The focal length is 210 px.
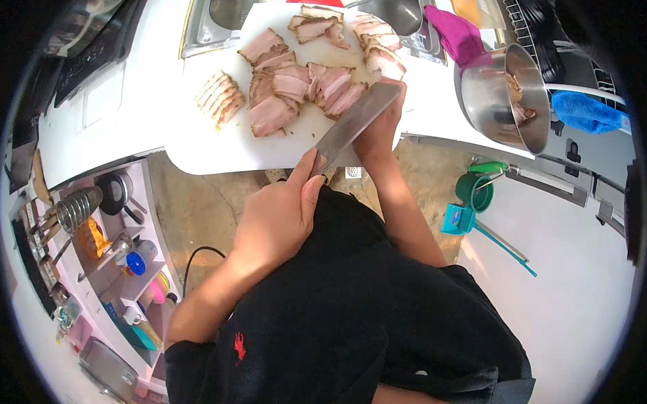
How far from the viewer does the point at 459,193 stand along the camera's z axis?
58.32 inches

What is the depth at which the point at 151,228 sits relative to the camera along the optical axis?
1.128 m

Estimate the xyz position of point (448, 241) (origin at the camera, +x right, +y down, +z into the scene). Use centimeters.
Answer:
(114.4, 34.8, 164.9)

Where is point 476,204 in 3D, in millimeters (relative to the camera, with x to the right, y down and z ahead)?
(1223, -1, 1353)

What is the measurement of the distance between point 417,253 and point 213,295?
275 millimetres

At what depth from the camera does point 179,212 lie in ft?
4.001

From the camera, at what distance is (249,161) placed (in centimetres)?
28.2

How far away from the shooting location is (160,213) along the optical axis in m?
1.197

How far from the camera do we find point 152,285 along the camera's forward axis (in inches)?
42.06

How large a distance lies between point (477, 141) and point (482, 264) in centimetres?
102.3

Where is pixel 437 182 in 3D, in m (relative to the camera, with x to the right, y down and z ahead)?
(0.826, -0.152, 1.365)

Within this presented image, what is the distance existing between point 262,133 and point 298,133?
51 millimetres

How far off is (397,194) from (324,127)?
0.140 metres

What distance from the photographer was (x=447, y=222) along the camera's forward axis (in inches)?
60.78

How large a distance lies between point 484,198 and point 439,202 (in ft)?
1.416

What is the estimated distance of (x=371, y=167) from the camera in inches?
10.79

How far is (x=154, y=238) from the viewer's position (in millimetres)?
1152

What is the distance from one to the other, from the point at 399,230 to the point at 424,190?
131.2 centimetres
